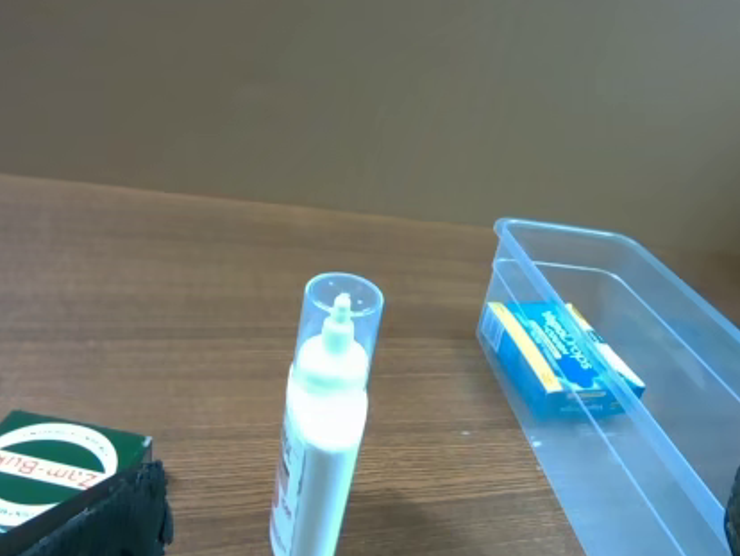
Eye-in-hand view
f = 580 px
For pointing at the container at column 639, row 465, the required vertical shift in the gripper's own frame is down.
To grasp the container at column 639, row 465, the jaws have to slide right.
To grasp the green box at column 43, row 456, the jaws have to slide left.
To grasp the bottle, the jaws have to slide left.
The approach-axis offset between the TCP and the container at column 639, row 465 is 5.4 in.
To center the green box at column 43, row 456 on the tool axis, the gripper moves 7.0 in left and 4.2 in down.
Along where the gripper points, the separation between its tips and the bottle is 4.0 in.
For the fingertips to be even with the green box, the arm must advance 4.8 in.
